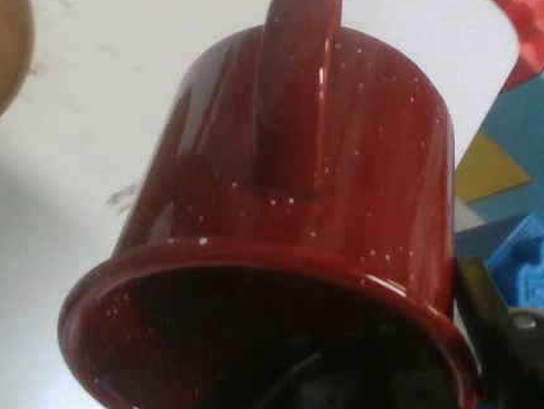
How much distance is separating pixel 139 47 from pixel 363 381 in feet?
1.06

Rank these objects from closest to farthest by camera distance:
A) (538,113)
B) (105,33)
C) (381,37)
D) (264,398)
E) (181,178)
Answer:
(264,398), (181,178), (105,33), (381,37), (538,113)

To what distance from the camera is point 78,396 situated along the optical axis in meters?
0.37

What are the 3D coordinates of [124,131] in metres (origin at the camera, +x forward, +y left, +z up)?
(0.410, 0.078, 0.039)

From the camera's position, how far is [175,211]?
0.479ft

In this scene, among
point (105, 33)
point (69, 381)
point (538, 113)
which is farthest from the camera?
point (538, 113)

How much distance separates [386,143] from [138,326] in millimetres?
77

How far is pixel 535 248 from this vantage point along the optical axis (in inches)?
39.43

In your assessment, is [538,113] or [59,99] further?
[538,113]

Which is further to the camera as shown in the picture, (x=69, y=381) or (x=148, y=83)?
(x=148, y=83)

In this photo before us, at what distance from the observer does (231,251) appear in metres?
0.13

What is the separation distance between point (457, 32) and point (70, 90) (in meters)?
0.28

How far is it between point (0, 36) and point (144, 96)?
0.275 ft

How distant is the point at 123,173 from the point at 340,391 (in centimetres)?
28.9

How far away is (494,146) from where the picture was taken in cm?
112.3

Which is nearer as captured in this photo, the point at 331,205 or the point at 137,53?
the point at 331,205

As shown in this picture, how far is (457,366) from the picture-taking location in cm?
14.5

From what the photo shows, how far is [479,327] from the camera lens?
146mm

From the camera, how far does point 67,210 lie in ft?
1.27

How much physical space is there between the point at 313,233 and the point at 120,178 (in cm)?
28.3

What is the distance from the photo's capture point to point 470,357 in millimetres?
146

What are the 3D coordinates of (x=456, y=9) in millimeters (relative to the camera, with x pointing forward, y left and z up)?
(543, -132, 139)

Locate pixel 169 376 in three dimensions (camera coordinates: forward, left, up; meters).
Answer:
(0.197, 0.026, -0.043)
